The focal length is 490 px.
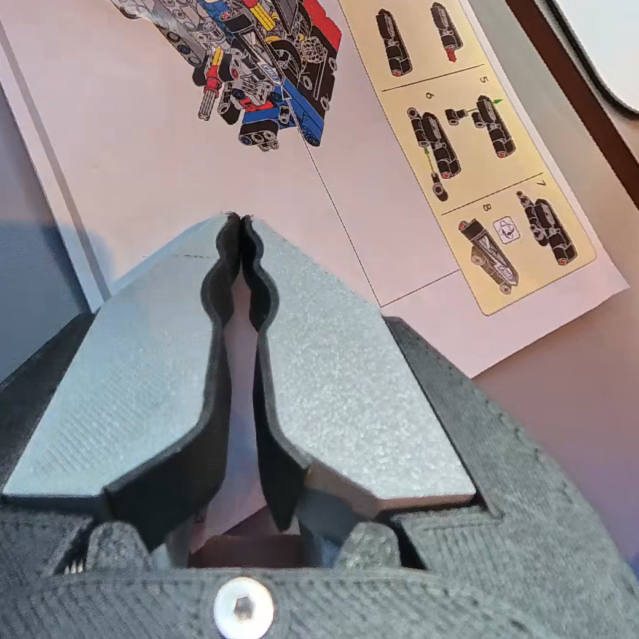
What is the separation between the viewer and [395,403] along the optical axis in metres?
0.082

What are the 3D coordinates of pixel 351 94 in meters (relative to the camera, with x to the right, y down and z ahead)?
(0.011, -0.083, 0.178)

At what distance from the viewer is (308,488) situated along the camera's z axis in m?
0.072

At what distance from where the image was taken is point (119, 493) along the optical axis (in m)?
0.064

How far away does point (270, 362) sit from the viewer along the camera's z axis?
86 millimetres

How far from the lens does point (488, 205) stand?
0.658 feet

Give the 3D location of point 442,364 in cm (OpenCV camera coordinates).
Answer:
(2.0, 0.7, 9.1)

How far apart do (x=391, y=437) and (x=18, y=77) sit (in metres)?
0.135

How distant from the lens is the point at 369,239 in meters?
0.172

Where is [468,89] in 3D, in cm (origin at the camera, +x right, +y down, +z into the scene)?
(5.9, -9.6, 20.7)

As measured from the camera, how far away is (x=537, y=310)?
0.201 meters

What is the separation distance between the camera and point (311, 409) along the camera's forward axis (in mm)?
79

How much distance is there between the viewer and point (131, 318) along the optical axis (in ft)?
0.299
